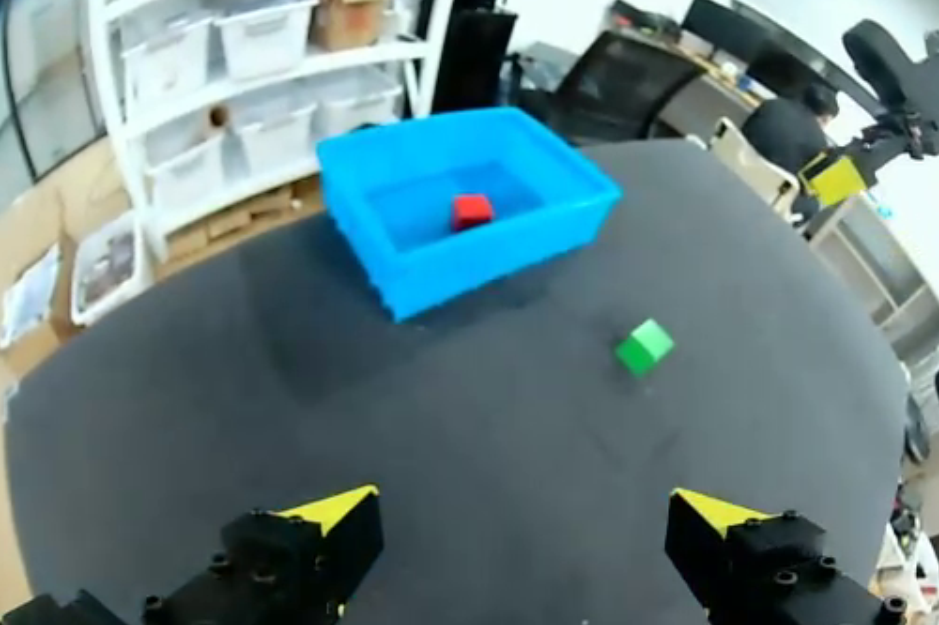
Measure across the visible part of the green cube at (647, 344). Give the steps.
True size ≈ 4.4 cm
Edges: (626, 366), (663, 329)
Size in pixels = √((663 - 626)² + (366 - 329)²) = 52 px
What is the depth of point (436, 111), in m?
1.48
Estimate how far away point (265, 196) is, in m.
1.15
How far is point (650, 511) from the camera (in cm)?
25.9
